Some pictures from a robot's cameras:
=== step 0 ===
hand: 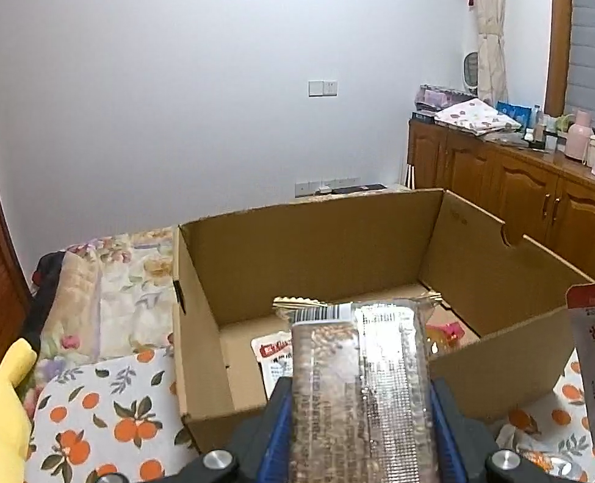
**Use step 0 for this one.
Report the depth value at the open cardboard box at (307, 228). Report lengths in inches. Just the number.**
15.6

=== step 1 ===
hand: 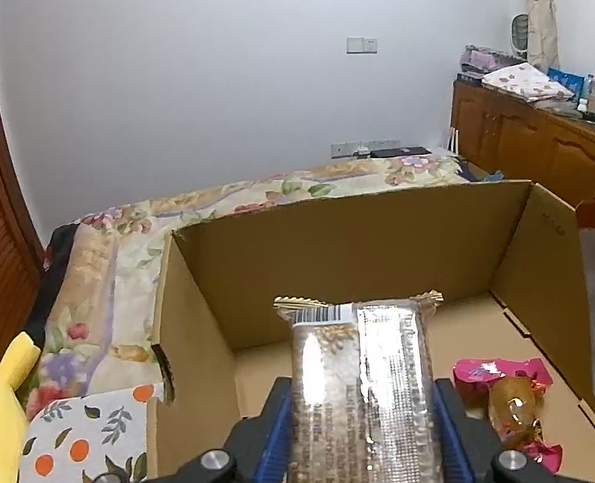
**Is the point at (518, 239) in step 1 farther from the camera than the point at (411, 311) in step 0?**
Yes

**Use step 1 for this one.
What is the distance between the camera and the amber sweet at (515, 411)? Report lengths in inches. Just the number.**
7.8

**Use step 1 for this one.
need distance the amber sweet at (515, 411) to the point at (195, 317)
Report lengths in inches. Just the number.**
8.8

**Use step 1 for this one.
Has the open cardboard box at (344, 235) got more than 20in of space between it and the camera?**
No

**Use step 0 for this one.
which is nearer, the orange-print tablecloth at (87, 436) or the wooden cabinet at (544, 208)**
orange-print tablecloth

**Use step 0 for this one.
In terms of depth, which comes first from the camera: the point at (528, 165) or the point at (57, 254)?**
point at (57, 254)

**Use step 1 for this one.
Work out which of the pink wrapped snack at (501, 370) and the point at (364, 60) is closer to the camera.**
pink wrapped snack at (501, 370)

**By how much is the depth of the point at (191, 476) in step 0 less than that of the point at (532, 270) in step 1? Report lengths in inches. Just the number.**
8.6

